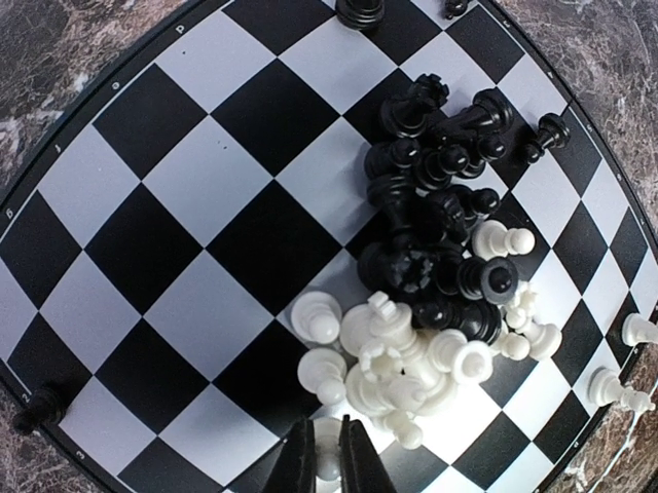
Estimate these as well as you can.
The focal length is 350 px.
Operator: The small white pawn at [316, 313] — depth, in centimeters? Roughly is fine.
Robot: Maybe 10 cm.
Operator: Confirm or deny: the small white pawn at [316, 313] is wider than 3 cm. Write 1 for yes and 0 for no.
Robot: 0
